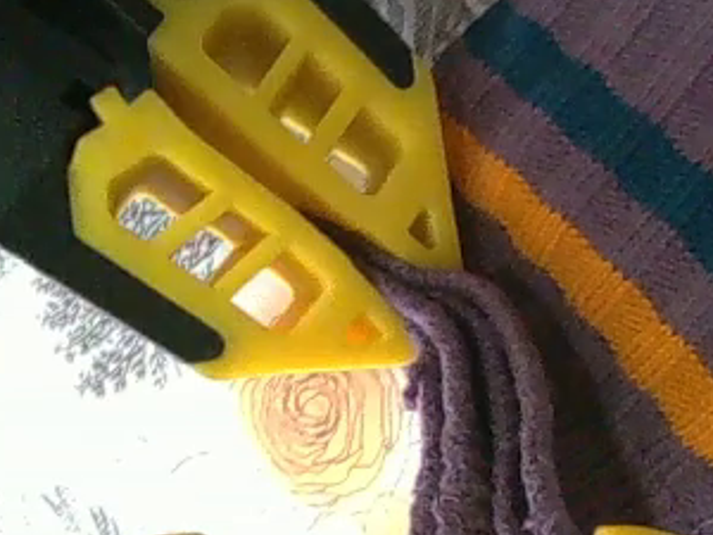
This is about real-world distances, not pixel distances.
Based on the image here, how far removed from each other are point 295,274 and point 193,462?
8.0 cm

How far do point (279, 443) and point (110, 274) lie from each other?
0.252ft

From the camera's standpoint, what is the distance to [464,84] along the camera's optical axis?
158 millimetres

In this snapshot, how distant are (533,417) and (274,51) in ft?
0.206

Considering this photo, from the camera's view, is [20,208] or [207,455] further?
[207,455]

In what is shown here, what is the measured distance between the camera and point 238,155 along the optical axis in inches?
5.07

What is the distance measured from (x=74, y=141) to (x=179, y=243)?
18 mm

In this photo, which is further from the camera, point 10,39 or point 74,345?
point 74,345

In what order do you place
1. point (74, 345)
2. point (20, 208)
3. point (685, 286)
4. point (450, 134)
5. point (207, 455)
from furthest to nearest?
1. point (74, 345)
2. point (207, 455)
3. point (450, 134)
4. point (685, 286)
5. point (20, 208)

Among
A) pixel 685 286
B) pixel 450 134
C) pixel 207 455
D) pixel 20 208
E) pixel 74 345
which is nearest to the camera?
pixel 20 208

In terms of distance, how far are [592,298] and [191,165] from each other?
0.210 feet

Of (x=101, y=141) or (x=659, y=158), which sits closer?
(x=101, y=141)

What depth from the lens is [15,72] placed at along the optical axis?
0.369 feet

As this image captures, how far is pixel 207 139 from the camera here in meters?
0.128

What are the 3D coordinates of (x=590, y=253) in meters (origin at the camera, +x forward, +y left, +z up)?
(0.143, -0.036, 0.002)

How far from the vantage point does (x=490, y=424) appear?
134 mm

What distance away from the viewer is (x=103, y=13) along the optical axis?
0.117 meters

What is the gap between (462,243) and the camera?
0.506ft

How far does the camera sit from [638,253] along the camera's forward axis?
5.49 inches

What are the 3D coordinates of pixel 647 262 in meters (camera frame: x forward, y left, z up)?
(0.138, -0.044, 0.001)

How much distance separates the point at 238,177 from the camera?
12.3 centimetres

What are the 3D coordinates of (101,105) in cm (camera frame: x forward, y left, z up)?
(11.5, 3.1, 2.0)

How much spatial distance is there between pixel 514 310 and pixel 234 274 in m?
0.042
